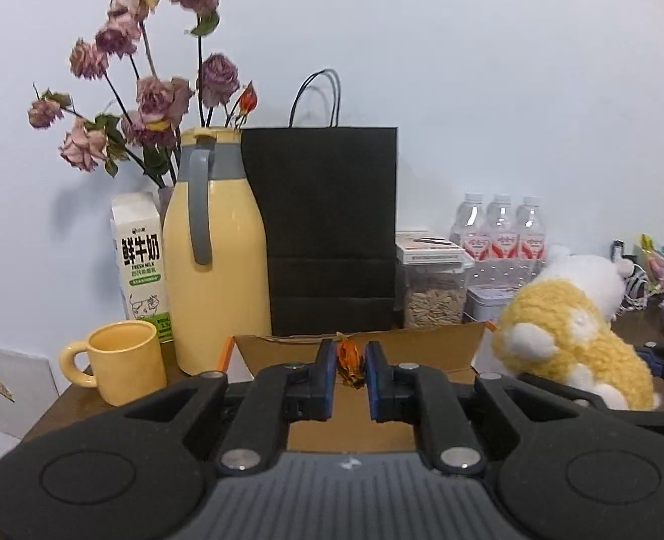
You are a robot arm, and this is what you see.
What is the depth value of the surface at (140, 74), in centimetres?
=> 58.4
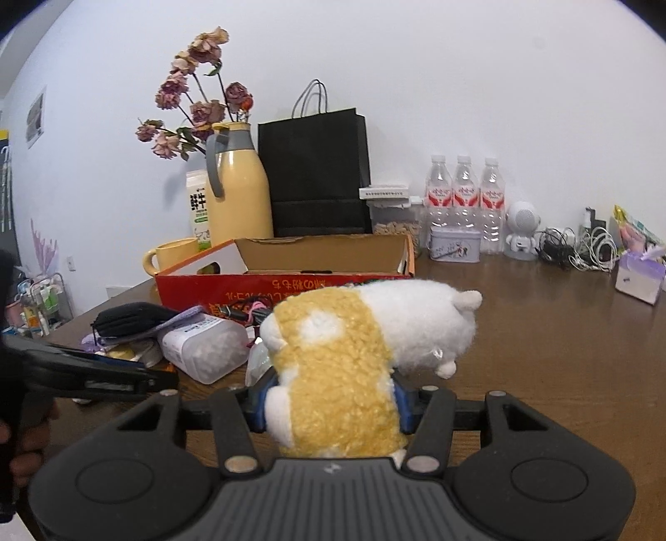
What is the depth value of the surface at (199, 297), in centimetres?
=> 36.5
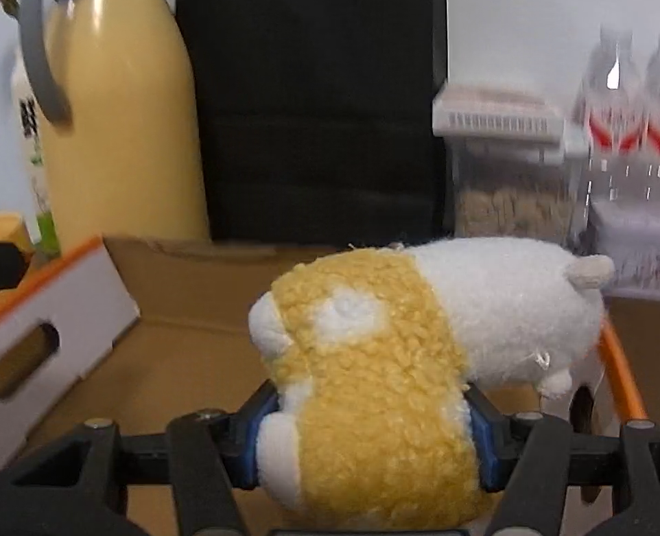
What is the depth value of the surface at (130, 459), in centimetres?
=> 8.9
